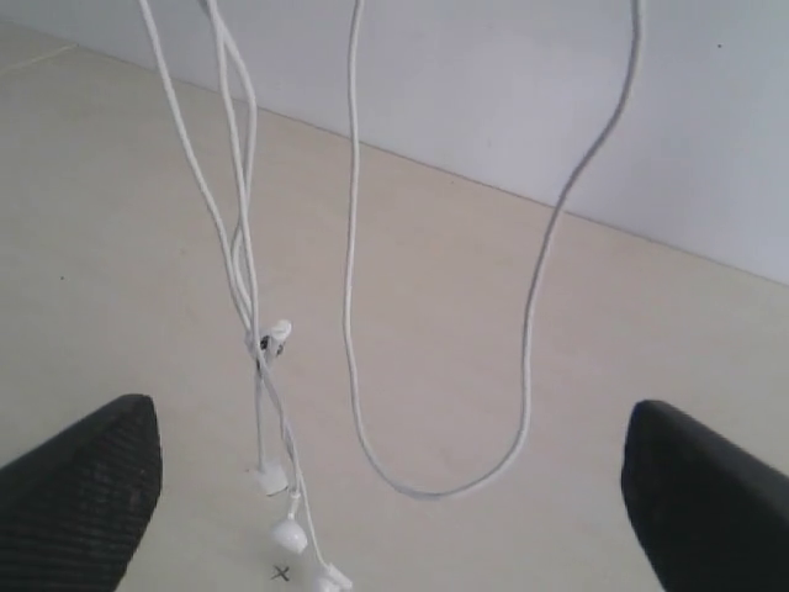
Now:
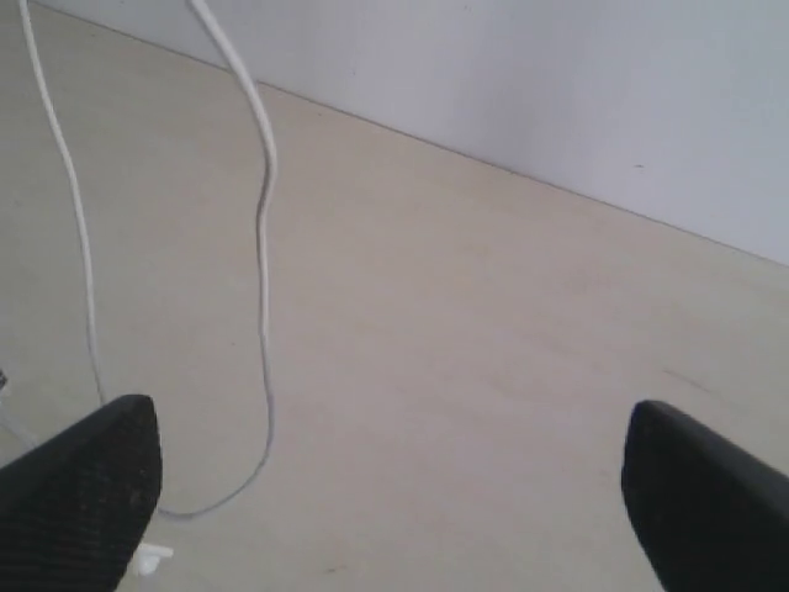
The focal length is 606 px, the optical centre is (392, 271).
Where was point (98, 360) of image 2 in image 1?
[255, 390]
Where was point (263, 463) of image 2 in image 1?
[415, 501]
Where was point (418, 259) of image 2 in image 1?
[557, 317]
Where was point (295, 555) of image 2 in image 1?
out of view
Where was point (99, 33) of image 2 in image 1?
[253, 111]
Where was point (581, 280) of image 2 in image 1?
[732, 347]
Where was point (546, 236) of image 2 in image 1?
[689, 302]
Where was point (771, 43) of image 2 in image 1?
out of view
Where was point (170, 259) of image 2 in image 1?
[319, 303]
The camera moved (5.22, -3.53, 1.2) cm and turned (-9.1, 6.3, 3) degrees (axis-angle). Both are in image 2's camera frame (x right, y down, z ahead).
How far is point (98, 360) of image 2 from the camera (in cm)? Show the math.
Same point in image 1: (255, 390)
Lens distortion: small
Corrected for the turn = (255, 390) rotated by (9.1, -6.3, -3) degrees = (190, 303)
Parallax in x = 190 - 98 = 92 px
Pixels from centre = 190 - 392 = -202 px
Depth = (focal length * move right - pixels from centre * move ahead) / parallax = (606 * 5.22 - (-202) * 1.2) / 92 = (3163.32 - (-242.4)) / 92 = 3405.72 / 92 = 37.0 cm
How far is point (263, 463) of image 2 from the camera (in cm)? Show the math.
Same point in image 1: (415, 501)
Lens distortion: small
Corrected for the turn = (415, 501) rotated by (9.1, -6.3, -3) degrees = (358, 397)
Parallax in x = 358 - 263 = 95 px
Pixels from centre = 358 - 392 = -34 px
Depth = (focal length * move right - pixels from centre * move ahead) / parallax = (606 * 5.22 - (-34) * 1.2) / 95 = (3163.32 - (-40.8)) / 95 = 3204.12 / 95 = 33.7 cm
